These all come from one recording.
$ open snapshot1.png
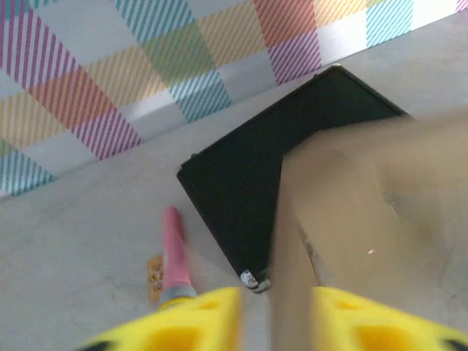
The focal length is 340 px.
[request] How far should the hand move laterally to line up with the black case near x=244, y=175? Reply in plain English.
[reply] Measured sideways from the fingers, the position of the black case near x=244, y=175 is 3.8 centimetres to the left.
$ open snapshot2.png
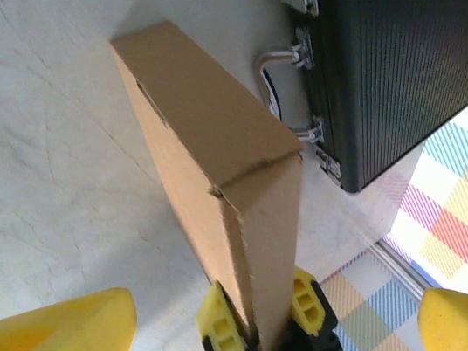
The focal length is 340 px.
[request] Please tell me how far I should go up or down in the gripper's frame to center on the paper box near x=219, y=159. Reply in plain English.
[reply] On the wrist cam picture, the paper box near x=219, y=159 is away from where the fingers aim, vertically, by 2.0 centimetres up.
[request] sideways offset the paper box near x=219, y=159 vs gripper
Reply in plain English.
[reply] The lateral shift required before the jaws line up with the paper box near x=219, y=159 is 2.2 centimetres to the left.
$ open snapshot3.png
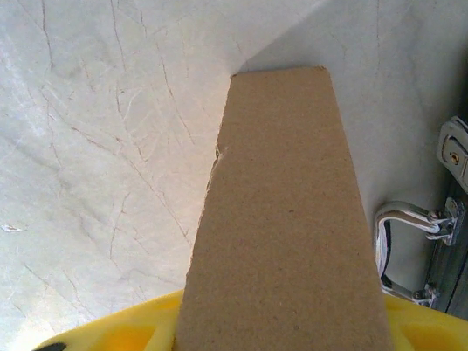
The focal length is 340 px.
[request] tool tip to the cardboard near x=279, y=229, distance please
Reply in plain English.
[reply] Straight-line range from the fingertips to the cardboard near x=279, y=229: 2.7 centimetres.
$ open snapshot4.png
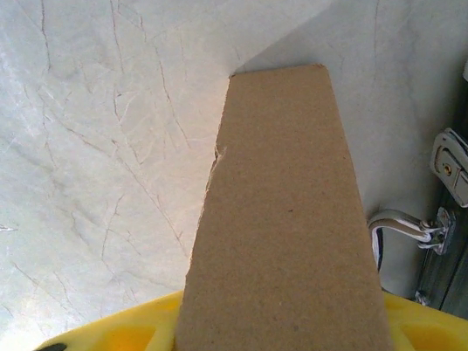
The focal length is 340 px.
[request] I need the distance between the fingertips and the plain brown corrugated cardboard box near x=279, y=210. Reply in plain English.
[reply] Measured at the fingertips, my distance to the plain brown corrugated cardboard box near x=279, y=210 is 2.9 centimetres.
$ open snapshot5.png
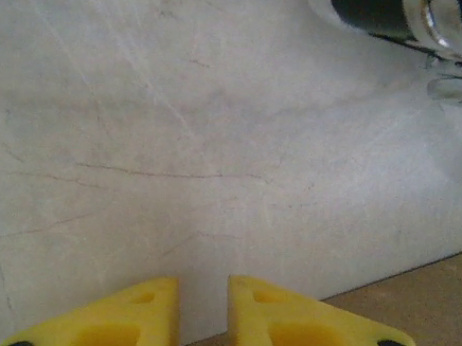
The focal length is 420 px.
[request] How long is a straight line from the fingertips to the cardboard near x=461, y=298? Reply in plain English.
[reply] The cardboard near x=461, y=298 sits 9.1 centimetres from the gripper's fingertips.
